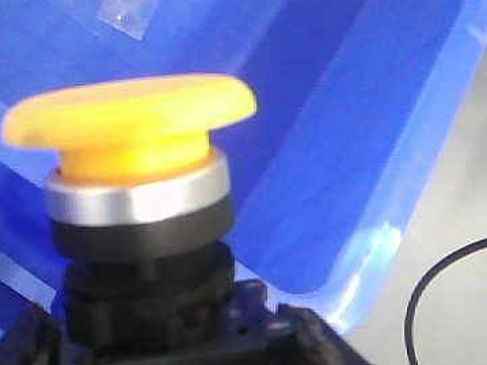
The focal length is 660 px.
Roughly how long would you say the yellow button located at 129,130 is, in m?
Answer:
0.036
